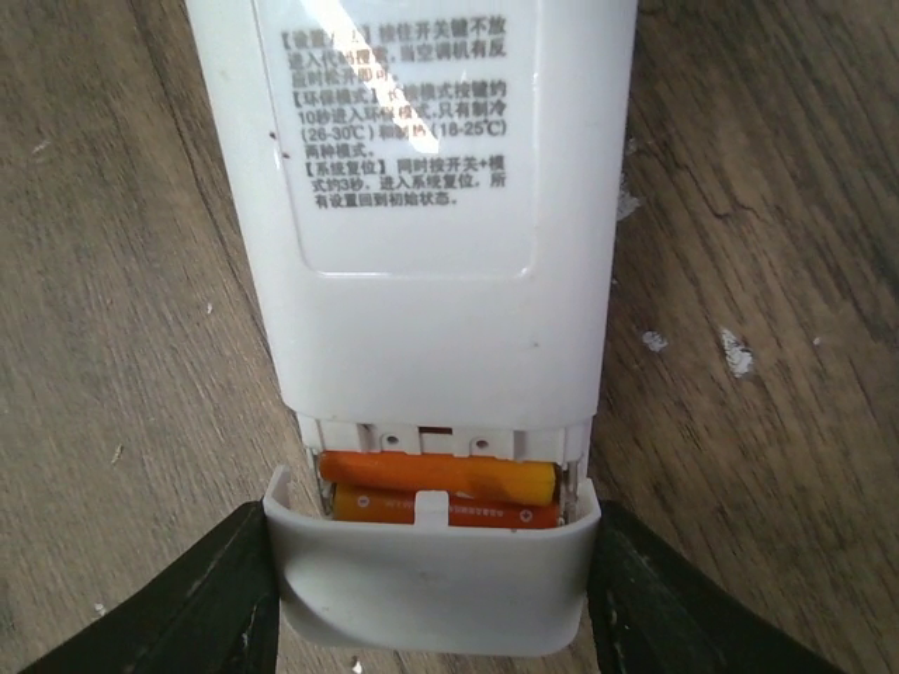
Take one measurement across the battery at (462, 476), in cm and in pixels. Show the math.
True size ≈ 4.0 cm
Endpoints: (319, 464), (555, 485)
Size in the image = sqrt((555 - 319)^2 + (485 - 464)^2) = 237 px
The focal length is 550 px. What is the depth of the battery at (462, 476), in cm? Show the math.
Depth = focal length * true size / size in the image = 550 * 4.0 / 237 = 9.3 cm
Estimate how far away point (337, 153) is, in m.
0.068
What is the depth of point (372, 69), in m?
0.062
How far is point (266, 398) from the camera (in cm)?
12.4
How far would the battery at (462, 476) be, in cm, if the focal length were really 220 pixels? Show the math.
Depth = focal length * true size / size in the image = 220 * 4.0 / 237 = 3.7 cm
